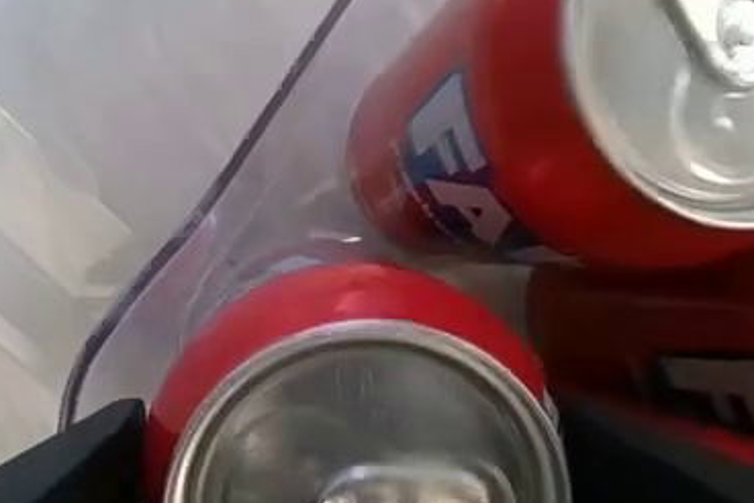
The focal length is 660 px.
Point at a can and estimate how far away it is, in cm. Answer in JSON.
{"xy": [356, 501], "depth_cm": 8.2}
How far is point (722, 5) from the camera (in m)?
0.09
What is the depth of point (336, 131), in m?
0.21
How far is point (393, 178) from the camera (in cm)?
15.7
